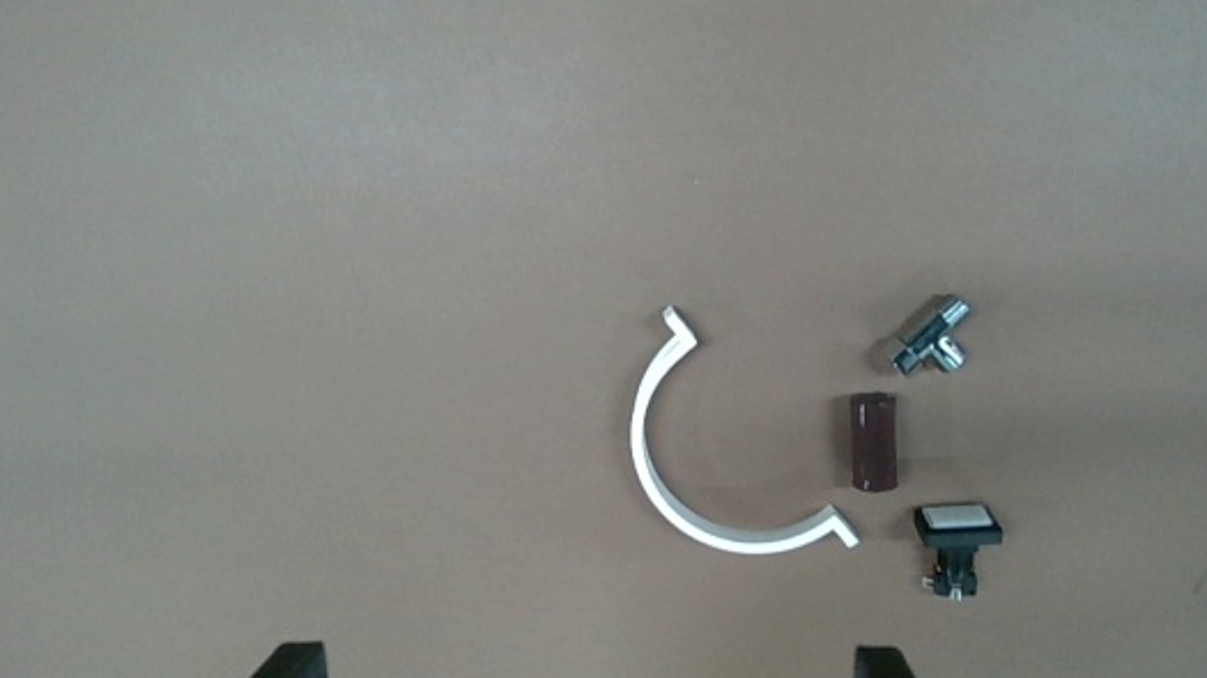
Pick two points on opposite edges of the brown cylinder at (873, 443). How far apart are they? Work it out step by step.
Real size ≈ 6.4 cm
Edge pixels: (872, 393), (875, 490)
Apparent size = √((875 − 872)² + (490 − 393)²) = 97 px
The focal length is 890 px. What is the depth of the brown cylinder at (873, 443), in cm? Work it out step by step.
Distance from the camera = focal length × real size ÷ apparent size = 890 × 6.4 ÷ 97 = 58.7 cm
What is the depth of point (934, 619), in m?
0.623
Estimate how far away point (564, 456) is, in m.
0.614
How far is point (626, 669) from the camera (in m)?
0.643
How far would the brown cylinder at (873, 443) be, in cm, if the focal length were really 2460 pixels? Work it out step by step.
Distance from the camera = focal length × real size ÷ apparent size = 2460 × 6.4 ÷ 97 = 162.3 cm
